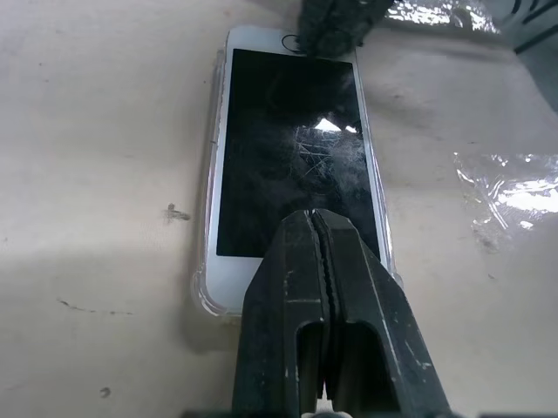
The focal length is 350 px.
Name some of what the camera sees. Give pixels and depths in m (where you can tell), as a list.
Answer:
- clear plastic phone case [206,291]
- white smartphone [293,147]: 0.119 m

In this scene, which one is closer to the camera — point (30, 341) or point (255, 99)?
point (30, 341)

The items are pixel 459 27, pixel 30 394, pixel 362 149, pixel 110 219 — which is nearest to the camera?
pixel 30 394

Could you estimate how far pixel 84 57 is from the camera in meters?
0.131

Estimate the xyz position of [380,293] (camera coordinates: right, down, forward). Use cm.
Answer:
(1.9, 1.6, 6.4)

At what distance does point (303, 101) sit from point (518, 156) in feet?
0.300

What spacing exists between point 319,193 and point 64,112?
9.2cm

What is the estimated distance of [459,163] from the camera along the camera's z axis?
0.134 m

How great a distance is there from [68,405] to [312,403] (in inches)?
2.27

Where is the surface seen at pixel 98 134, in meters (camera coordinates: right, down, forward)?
(-0.061, -0.025, 0.115)

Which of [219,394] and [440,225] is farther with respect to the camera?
[440,225]

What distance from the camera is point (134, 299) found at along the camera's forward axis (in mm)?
91

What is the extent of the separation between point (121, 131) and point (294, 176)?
0.061 metres

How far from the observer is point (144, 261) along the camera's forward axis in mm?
97

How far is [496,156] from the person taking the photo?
0.138 m

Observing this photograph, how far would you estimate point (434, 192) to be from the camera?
0.125 m

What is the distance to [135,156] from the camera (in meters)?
0.113

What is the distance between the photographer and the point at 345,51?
0.455ft
